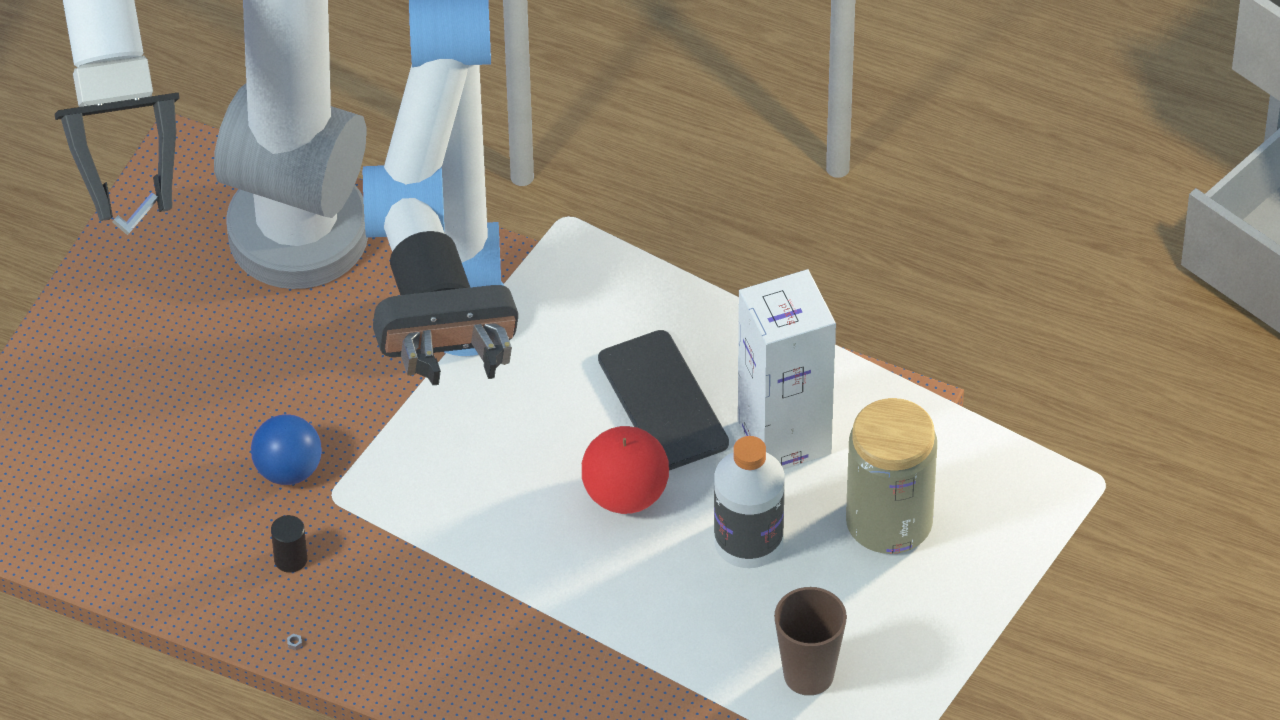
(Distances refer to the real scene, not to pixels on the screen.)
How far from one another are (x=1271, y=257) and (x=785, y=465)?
4.161 ft

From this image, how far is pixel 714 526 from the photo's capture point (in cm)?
498.0

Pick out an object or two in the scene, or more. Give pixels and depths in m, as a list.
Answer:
- hex key (136, 216): 4.778 m
- cup (809, 638): 4.903 m

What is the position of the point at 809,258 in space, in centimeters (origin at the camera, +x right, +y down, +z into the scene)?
(20.1, -12.1, 633.3)

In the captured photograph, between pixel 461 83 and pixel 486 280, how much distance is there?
26.2 centimetres

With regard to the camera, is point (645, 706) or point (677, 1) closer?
point (645, 706)

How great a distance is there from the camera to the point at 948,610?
4.953m

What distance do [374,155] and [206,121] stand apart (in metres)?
0.213

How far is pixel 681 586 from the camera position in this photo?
497.3 cm

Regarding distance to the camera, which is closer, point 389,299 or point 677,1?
point 389,299

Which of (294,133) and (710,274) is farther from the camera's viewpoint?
(710,274)

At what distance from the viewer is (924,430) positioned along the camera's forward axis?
4.901 m

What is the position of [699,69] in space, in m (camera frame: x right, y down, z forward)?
(0.073, -0.355, 6.517)

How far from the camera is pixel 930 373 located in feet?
20.425

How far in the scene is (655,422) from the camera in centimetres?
508.1

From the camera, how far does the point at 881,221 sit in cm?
636.7

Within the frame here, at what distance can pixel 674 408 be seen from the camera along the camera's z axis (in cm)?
509.1

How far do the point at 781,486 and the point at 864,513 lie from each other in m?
0.089
